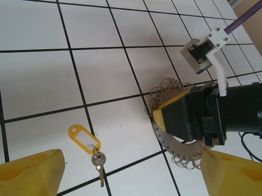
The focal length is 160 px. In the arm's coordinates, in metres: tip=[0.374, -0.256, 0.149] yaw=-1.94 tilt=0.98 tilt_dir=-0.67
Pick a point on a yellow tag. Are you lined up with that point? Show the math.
Yellow tag: pixel (84, 139)
Going straight down, the gripper lands at: (88, 167)
Gap right in the picture ≈ -0.008 m
Gap up in the picture ≈ 0.035 m
Picture right, in the arm's axes = (cos(yaw), sin(yaw)) = (cos(-1.94), sin(-1.94)) = (-0.361, -0.933)
Picture up, in the arm's axes = (-sin(yaw), cos(yaw)) = (0.933, -0.361)
Move = gap right × picture right + gap up × picture up = -0.008 × (-0.361, -0.933) + 0.035 × (0.933, -0.361) = (0.036, -0.005) m
Goal = tip + move = (0.374, -0.256) + (0.036, -0.005) = (0.410, -0.261) m
Length of the move = √(0.036² + (-0.005)²) = 0.036 m
Lined up (within 0.02 m)? 0.036 ≥ 0.02, so no
